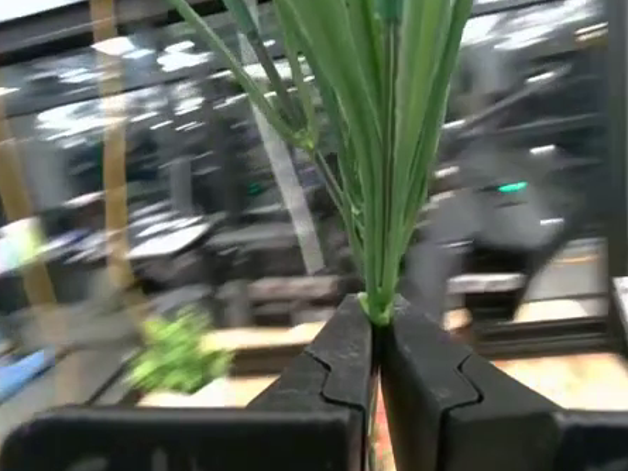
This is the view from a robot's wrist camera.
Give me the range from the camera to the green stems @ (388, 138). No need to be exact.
~0.1 m
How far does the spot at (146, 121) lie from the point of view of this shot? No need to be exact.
~3.4 m
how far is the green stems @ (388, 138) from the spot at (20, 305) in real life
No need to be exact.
~3.6 m
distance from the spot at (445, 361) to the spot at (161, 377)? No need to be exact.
~0.6 m
